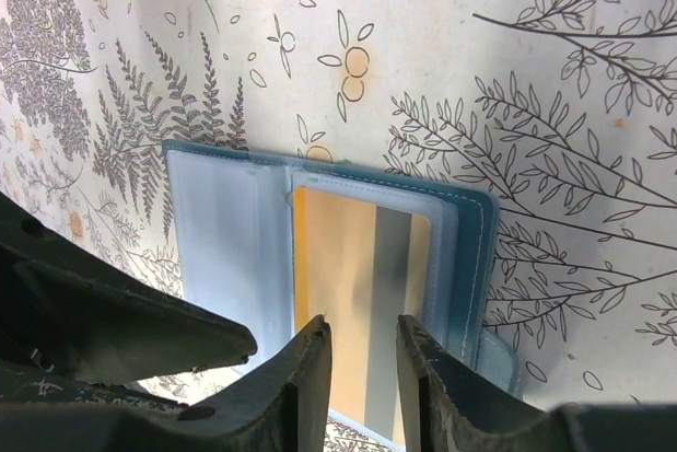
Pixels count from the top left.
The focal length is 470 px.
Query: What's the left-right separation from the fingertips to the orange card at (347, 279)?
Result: Just about 0.2 inches left.
